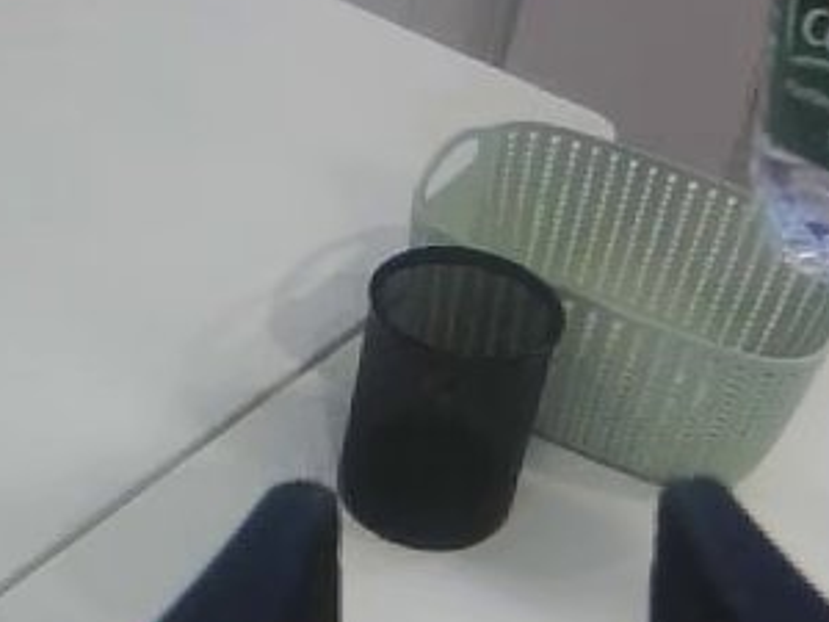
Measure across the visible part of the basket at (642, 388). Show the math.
Physical size ~ 19.3 cm
Opposite edges: (412, 215), (805, 384)
Size in pixels = sqrt((805 - 412)**2 + (384 - 215)**2) = 428 px
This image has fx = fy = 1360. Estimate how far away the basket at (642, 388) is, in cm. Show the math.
Depth = focal length * physical size / size in pixels = 1360 * 19.3 / 428 = 61.3 cm
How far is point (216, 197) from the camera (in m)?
0.787
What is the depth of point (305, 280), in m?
0.734
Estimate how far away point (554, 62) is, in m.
2.092
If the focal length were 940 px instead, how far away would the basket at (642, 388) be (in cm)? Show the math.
Depth = focal length * physical size / size in pixels = 940 * 19.3 / 428 = 42.4 cm
